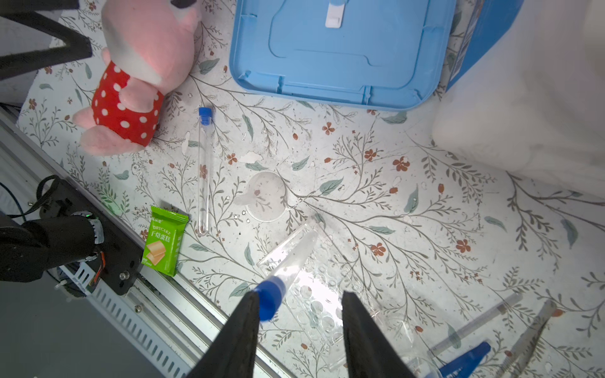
The green packet lies ahead of the gripper tips, along the gripper axis, by 0.170 m.
The green packet lies to the gripper's left.
